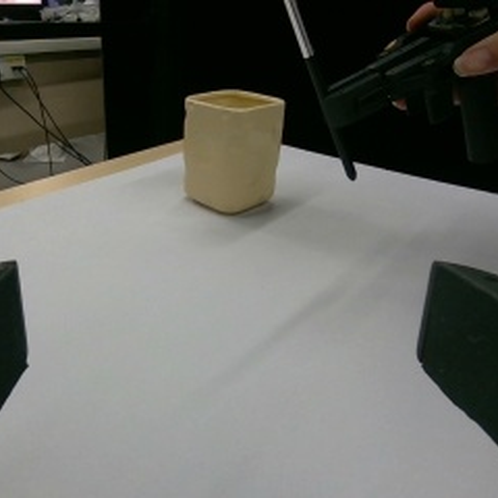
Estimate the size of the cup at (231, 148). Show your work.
Physical size ≈ 14.0 cm
Edges: (228, 213), (235, 90)
Apparent size = √((235 - 228)² + (213 - 90)²) = 123 px
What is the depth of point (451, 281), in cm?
9.1
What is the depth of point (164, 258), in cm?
39.9
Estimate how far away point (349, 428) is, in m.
0.245
